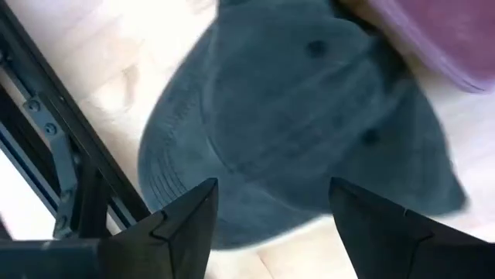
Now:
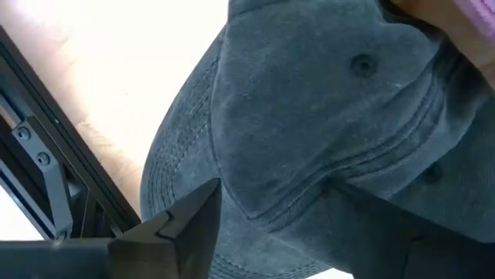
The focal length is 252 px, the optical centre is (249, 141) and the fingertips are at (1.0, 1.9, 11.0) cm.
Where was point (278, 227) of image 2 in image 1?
[253, 178]
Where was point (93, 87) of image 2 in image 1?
[95, 68]
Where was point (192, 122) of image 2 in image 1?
[185, 96]
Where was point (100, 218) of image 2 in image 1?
[100, 183]
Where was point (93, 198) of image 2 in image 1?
[94, 165]
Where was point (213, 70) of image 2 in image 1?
[204, 52]
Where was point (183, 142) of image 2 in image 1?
[178, 112]
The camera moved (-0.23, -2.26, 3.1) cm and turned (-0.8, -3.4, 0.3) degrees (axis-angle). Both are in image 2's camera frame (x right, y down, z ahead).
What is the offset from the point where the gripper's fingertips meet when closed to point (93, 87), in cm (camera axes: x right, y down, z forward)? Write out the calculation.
In image 1: (95, 68)
Lens distortion: small
Corrected for the turn = (95, 68) rotated by (0.8, 3.4, -0.3) degrees = (114, 67)
Parallax in x = 114 − 93 = 21 px
Pixels from centre = 114 − 249 = -135 px
Depth = (focal length × move right − pixels from centre × move ahead) / parallax = (252 × (-0.23) − (-135) × 3.1) / 21 = (-57.96 − (-418.5)) / 21 = 360.54 / 21 = 17.2 cm
Right of the camera ≈ -10.9 cm
Down from the camera ≈ -3.8 cm
Offset = (right, down, depth) − fingertips = (-10.9, -3.8, 17.2) − (1.0, 1.9, 11.0) = (-11.9, -5.7, 6.2) cm
Between the fingers? no
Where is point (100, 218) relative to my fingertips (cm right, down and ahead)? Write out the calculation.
In image 1: (100, 183)
Lens distortion: small
Corrected for the turn = (100, 183) rotated by (0.8, 3.4, -0.3) degrees = (120, 179)
Parallax in y = 179 − 218 = -39 px
Pixels from centre = 179 − 141 = 38 px
Depth = (focal length × move down − pixels from centre × move ahead) / parallax = (252 × (-2.26) − 38 × 3.1) / (-39) = (-569.52 − 117.8) / (-39) = -687.32 / (-39) = 17.6 cm
Right of the camera ≈ -10.6 cm
Down from the camera ≈ 5.4 cm
Offset = (right, down, depth) − fingertips = (-10.6, 5.4, 17.6) − (1.0, 1.9, 11.0) = (-11.6, 3.5, 6.6) cm
Between the fingers? no
